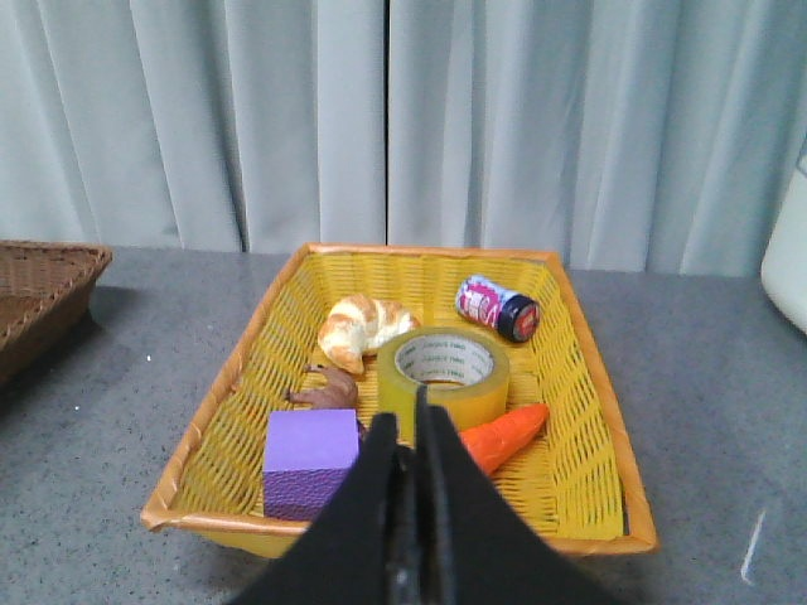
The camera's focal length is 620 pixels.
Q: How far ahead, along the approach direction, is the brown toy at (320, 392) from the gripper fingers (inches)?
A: 13.5
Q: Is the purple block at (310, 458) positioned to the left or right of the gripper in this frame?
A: left
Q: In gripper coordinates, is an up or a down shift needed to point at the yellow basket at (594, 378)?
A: down
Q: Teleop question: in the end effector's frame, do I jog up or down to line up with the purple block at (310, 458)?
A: down
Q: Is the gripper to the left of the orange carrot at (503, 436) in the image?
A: Yes
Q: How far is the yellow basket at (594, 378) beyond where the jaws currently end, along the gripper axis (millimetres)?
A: 323
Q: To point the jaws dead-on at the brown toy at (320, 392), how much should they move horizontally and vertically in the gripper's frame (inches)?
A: left: 2.7 / down: 7.3
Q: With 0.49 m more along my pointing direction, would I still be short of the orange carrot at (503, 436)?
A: No
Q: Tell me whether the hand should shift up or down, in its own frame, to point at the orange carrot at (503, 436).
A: down
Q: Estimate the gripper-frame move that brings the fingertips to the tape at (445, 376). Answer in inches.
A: right: 1.4 / down: 7.9 / forward: 15.7
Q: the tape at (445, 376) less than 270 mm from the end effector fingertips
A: No
